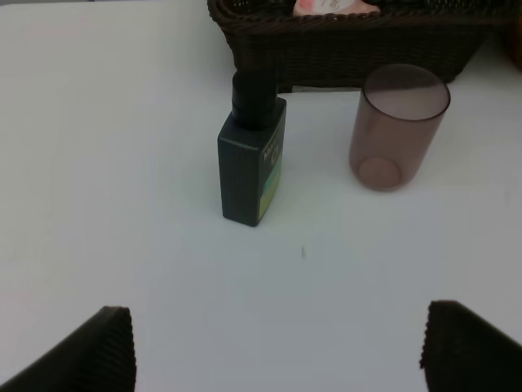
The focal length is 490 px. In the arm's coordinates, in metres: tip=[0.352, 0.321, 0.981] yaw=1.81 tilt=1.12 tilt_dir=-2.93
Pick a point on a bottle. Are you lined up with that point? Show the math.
Bottle: pixel (251, 163)
Where the gripper would land if lowered vertically: below the image
Offset right in the image ≈ -0.004 m
Offset up in the image ≈ 0.189 m
Image right, in the arm's axes = (cos(yaw), sin(yaw)) = (cos(1.81), sin(1.81)) = (-0.237, 0.972)
Image up, in the arm's axes = (-sin(yaw), cos(yaw)) = (-0.972, -0.237)
Move = offset right * image right + offset up * image up = -0.004 * (-0.237, 0.972) + 0.189 * (-0.972, -0.237) = (-0.183, -0.049) m
New position = tip + move = (0.352, 0.321) + (-0.183, -0.049) = (0.169, 0.272) m
Distance to move = sqrt((-0.183)^2 + (-0.049)^2) = 0.189 m
Lined up (within 0.02 m)? 0.189 >= 0.02, so no
